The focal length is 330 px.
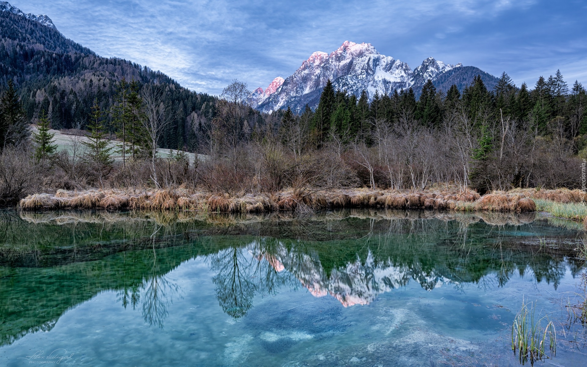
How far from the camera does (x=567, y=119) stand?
153 ft

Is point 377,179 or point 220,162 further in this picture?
point 377,179

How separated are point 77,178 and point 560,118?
54.6 m

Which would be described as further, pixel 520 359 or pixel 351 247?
pixel 351 247

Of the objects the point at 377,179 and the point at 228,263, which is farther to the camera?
the point at 377,179

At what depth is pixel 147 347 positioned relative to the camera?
4.04m

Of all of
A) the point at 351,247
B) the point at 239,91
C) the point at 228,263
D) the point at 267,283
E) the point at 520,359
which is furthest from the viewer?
the point at 239,91

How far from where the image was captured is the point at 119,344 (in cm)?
409

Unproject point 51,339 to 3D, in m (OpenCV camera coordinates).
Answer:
(-3.02, 1.94, 4.16)

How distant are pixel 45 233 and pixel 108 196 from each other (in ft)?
23.7

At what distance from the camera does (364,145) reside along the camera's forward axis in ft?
118

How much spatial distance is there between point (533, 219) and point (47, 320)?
18166mm

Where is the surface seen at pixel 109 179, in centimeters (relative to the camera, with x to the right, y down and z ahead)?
(-1257, -26, 2283)

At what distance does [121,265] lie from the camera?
24.7ft

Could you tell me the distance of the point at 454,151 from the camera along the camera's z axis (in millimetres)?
28625

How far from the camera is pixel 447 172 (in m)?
27.9

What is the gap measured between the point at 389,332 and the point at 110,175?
23.9m

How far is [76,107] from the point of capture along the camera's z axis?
72812 mm

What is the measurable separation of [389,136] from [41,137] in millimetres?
34153

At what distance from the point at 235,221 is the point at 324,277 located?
24.8ft

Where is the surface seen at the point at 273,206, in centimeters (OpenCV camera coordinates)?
(-103, 118, 1723)

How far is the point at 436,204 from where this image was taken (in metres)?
20.5

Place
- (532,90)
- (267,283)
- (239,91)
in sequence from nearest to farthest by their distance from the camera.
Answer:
(267,283), (239,91), (532,90)
